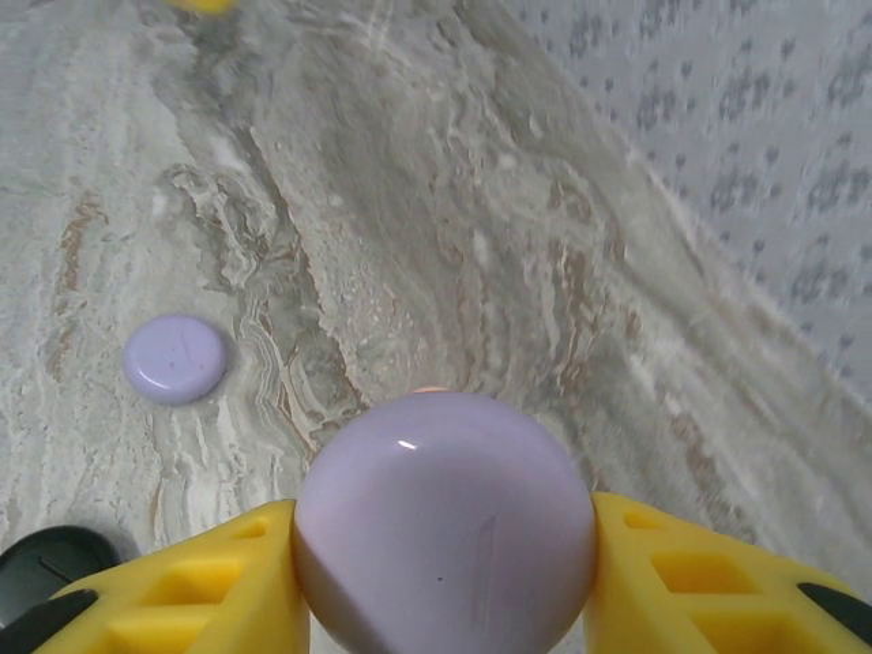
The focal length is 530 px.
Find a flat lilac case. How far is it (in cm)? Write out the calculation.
Position in the image: (176, 359)
Opposite edges: (175, 315), (175, 403)
Span in pixels = 403 - 315 = 88 px
True span ~ 4.8 cm
Distance = focal length * true span / span in pixels = 530 * 4.8 / 88 = 28.9 cm
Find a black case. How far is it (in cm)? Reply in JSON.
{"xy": [48, 556], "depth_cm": 21.9}
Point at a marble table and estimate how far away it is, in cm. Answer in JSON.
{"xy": [409, 205], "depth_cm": 40.8}
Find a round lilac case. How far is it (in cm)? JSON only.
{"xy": [443, 504], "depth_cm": 7.6}
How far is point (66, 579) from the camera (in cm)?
21.7
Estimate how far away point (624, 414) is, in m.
0.378
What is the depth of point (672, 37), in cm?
50.6
